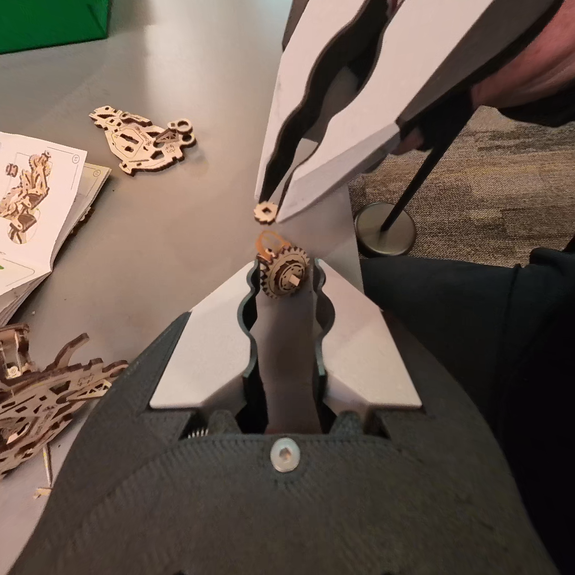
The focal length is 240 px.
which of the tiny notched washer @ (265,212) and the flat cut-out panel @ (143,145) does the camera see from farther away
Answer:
flat cut-out panel
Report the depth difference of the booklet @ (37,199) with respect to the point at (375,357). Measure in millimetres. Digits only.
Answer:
98
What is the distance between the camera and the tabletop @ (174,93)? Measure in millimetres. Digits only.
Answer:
216
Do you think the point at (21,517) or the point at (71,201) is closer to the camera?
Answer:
point at (21,517)
